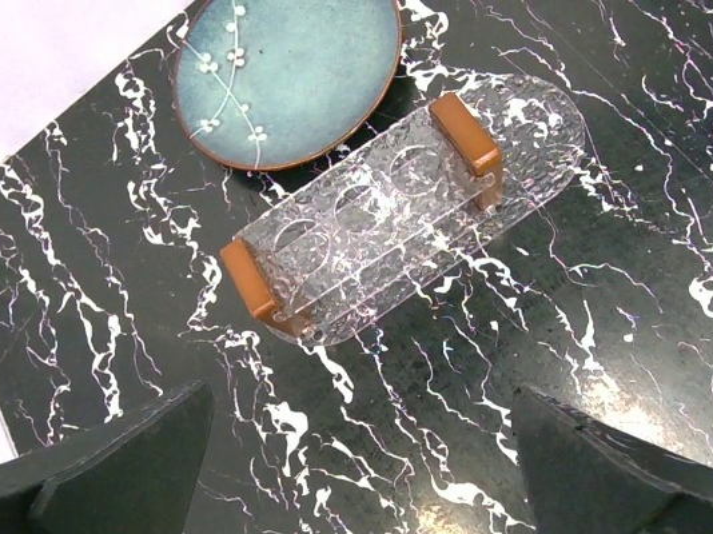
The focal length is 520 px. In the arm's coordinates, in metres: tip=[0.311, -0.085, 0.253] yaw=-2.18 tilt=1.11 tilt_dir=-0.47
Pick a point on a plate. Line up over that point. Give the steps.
Plate: pixel (278, 79)
Where the gripper would land: (449, 425)
Offset right in the picture ≈ -0.143 m
Offset up in the picture ≈ 0.304 m
Picture right, in the arm's axes = (cos(yaw), sin(yaw)) = (cos(-2.18), sin(-2.18)) = (-0.572, -0.820)
Picture up, in the arm's axes = (-sin(yaw), cos(yaw)) = (0.820, -0.572)
Move = offset right * picture right + offset up * picture up = -0.143 * (-0.572, -0.820) + 0.304 * (0.820, -0.572) = (0.331, -0.057) m
Goal = tip + move = (0.311, -0.085) + (0.331, -0.057) = (0.642, -0.142) m
Length of the move = sqrt(0.331^2 + (-0.057)^2) = 0.336 m
Already lined up (within 0.02 m)? 0.336 >= 0.02, so no
